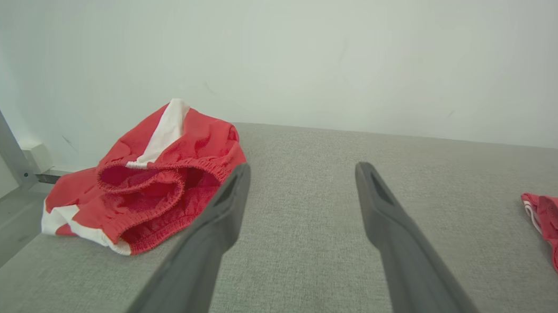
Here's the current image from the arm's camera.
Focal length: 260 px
I wonder if the spot at (x=340, y=12) is further away from the camera than the spot at (x=81, y=89). Write 1 for yes and 0 for no. Answer: 0
Estimate how far from the lens the spot at (x=182, y=184) is. Answer in a sentence. Answer: It's about 9.7 in away.
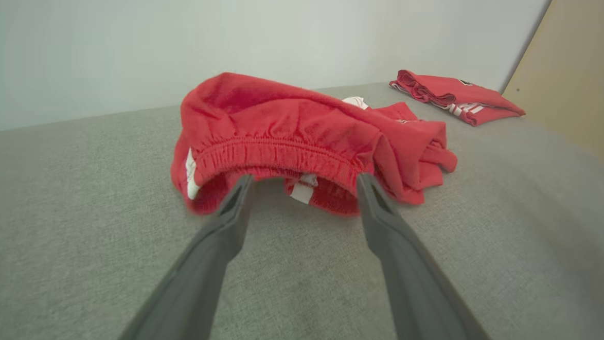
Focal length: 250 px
I wonder if the spot at (x=389, y=137) is further away from the camera than the spot at (x=336, y=82). Write 1 for yes and 0 for no. Answer: 0
Estimate how far from the lens the spot at (x=503, y=69) is. Answer in a sentence. Answer: It's about 43.0 in away.
